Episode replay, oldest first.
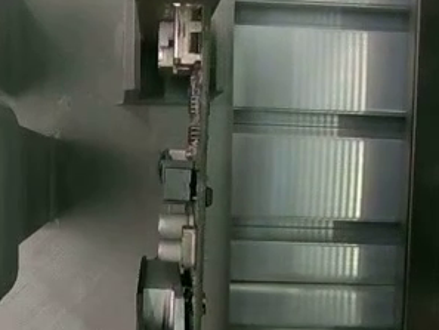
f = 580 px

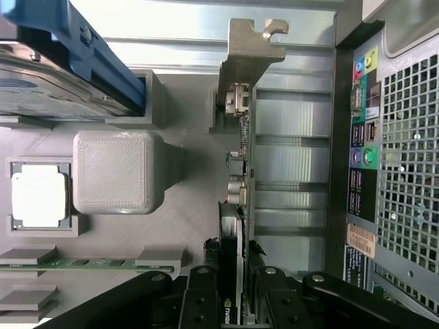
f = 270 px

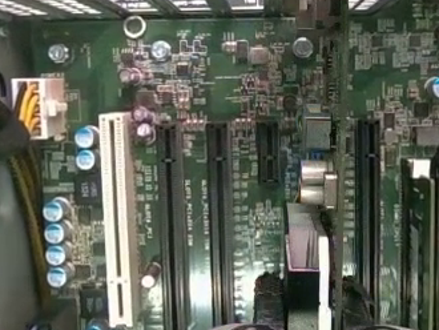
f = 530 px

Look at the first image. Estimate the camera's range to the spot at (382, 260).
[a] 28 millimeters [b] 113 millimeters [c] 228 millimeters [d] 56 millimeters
[c]
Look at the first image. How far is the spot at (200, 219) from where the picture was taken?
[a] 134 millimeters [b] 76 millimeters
[a]
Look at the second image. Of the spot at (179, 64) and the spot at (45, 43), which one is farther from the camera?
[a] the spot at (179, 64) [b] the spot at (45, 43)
[a]
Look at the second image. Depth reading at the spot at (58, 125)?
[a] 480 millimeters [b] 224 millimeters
[b]
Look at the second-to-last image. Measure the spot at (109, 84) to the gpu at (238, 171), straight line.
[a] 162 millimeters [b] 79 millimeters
[b]
